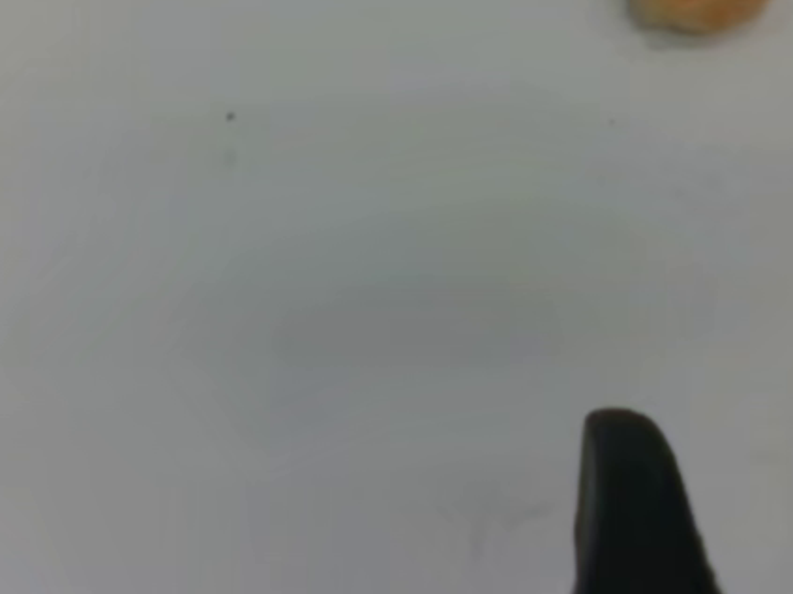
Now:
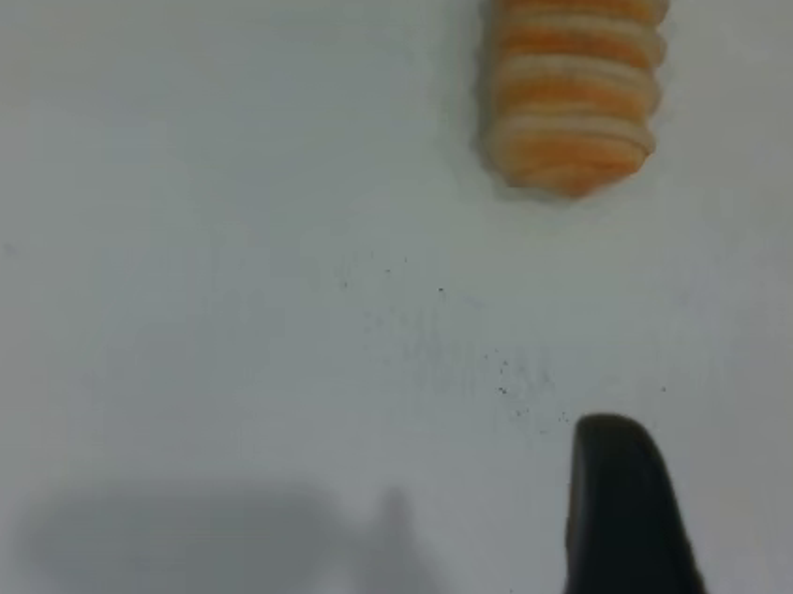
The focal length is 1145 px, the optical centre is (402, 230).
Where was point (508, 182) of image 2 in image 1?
[659, 28]
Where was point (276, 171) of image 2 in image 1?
[462, 49]
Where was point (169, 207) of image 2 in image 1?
[379, 83]
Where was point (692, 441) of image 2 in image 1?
out of view
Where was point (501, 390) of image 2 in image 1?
[677, 192]
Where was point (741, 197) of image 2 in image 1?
out of view
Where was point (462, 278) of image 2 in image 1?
[629, 111]
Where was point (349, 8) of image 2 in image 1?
out of view
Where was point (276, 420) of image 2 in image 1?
[485, 229]
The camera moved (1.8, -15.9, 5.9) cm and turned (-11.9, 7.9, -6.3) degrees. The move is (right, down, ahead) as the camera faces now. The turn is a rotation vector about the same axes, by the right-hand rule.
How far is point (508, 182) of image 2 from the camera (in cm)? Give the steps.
In image 1: (659, 28)
Lens distortion: small
With the camera's turn undone = (659, 28) rotated by (11.9, -7.9, 6.3) degrees = (541, -200)
Disparity in y = -200 - 182 = -382 px
Pixels from centre = -200 - 230 = -430 px
Depth = (focal length * move down - pixels from centre * move ahead) / disparity = (1145 * (-15.9) - (-430) * 5.9) / (-382) = (-18205.5 - (-2537)) / (-382) = -15668.5 / (-382) = 41.0 cm
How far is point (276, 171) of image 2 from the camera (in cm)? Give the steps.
In image 1: (462, 49)
Lens distortion: small
With the camera's turn undone = (462, 49) rotated by (11.9, -7.9, 6.3) degrees = (337, -208)
Disparity in y = -208 - 171 = -379 px
Pixels from centre = -208 - 230 = -438 px
Depth = (focal length * move down - pixels from centre * move ahead) / disparity = (1145 * (-15.9) - (-438) * 5.9) / (-379) = (-18205.5 - (-2584.2)) / (-379) = -15621.3 / (-379) = 41.2 cm
